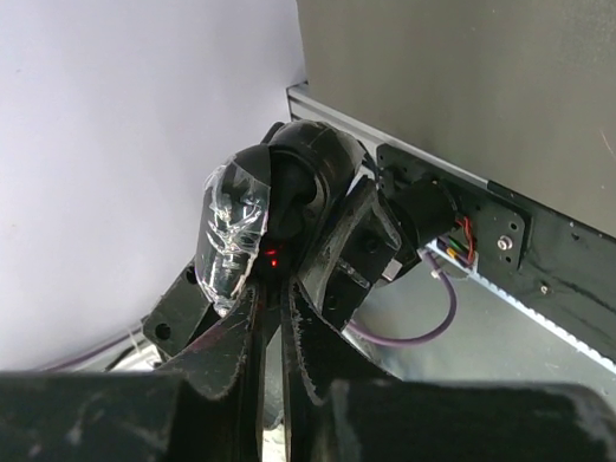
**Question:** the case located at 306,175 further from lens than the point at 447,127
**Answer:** No

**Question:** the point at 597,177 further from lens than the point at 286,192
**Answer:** Yes

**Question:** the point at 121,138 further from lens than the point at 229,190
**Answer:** Yes

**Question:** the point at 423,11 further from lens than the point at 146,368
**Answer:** No

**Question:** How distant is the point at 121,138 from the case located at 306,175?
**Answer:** ~53.8 centimeters

